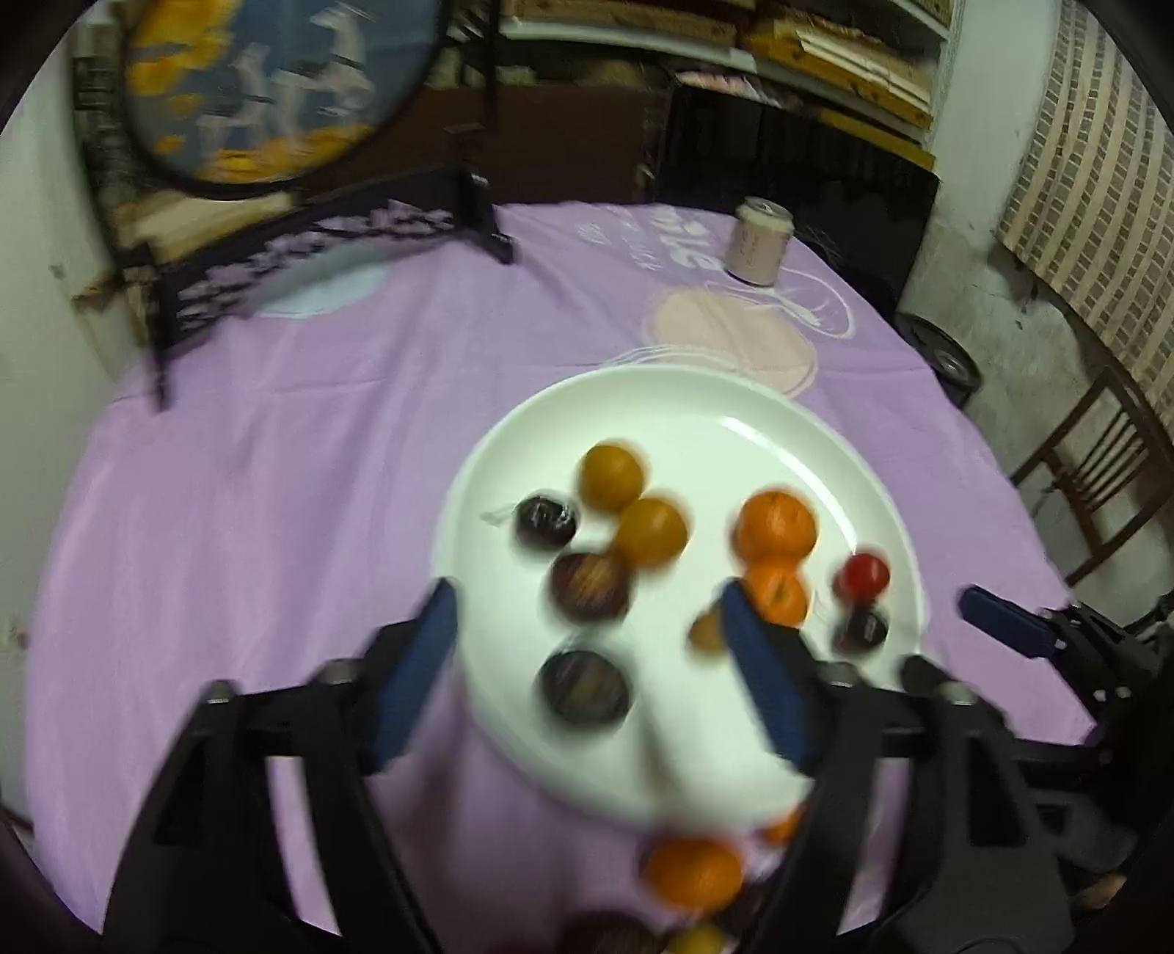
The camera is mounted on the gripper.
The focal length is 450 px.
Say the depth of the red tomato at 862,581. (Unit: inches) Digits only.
7.7

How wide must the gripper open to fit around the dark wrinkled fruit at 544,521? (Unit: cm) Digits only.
3.0

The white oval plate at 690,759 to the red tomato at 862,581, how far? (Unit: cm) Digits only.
12.4

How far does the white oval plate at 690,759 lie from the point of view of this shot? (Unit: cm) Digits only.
16.4

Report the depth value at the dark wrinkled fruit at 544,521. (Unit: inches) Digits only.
8.1

